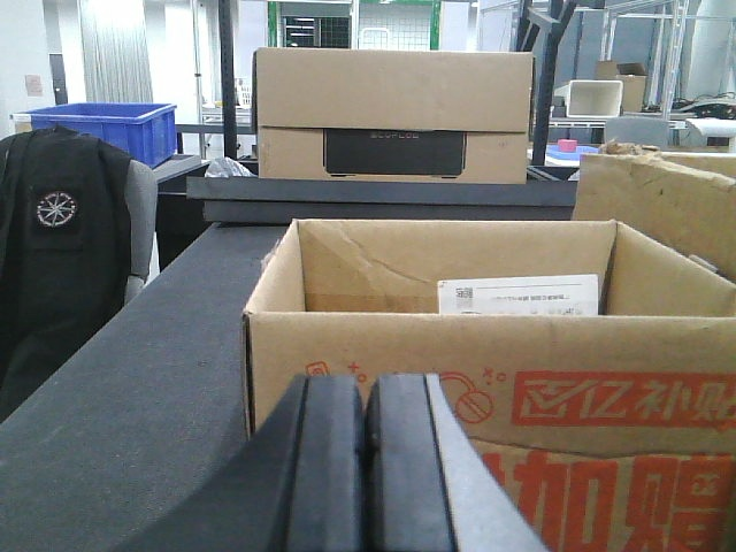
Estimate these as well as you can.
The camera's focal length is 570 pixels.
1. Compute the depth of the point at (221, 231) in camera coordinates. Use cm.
93.2 cm.
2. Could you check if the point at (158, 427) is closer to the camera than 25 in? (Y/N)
Y.
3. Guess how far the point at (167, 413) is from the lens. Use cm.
43.0 cm.
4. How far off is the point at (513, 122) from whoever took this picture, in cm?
100.1 cm.
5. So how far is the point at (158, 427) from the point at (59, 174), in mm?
831 mm.
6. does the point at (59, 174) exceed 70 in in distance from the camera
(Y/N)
N.
